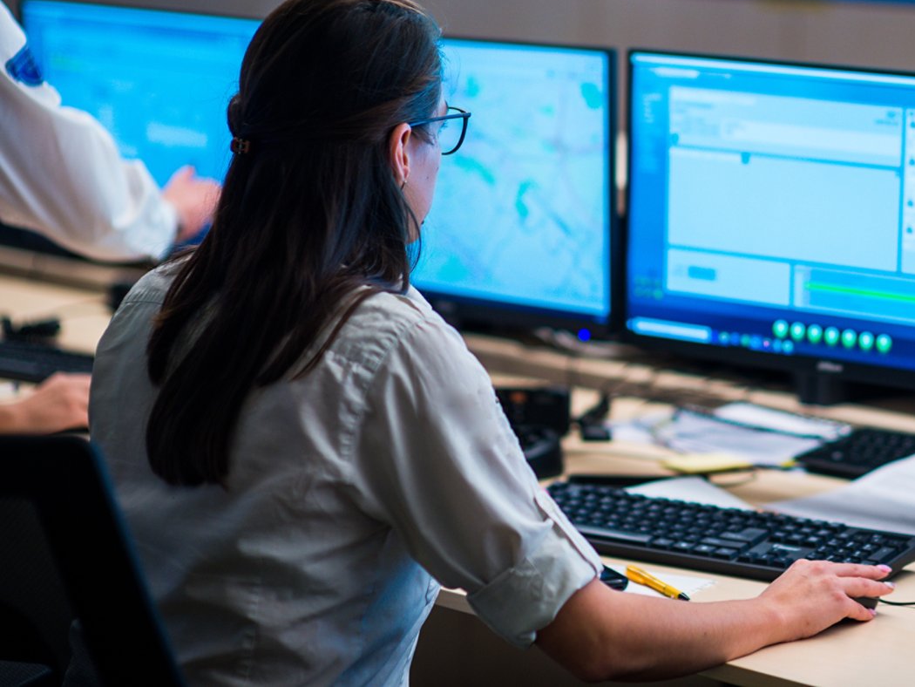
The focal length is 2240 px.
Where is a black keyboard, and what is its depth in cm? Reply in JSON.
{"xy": [720, 533], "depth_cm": 226.2}
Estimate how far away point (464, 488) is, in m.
1.85
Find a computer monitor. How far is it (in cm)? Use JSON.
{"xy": [847, 224], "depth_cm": 242.5}
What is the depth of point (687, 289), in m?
2.55
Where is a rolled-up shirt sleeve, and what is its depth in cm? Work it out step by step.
Pixel: (466, 487)
Opposite edges: (390, 348), (544, 624)
Apparent size = √((544 − 390)² + (624 − 348)²) = 316 px
Real size ≈ 26.4 cm
Distance = focal length × real size / apparent size = 2240 × 26.4 / 316 = 187.1 cm
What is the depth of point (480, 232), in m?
2.73
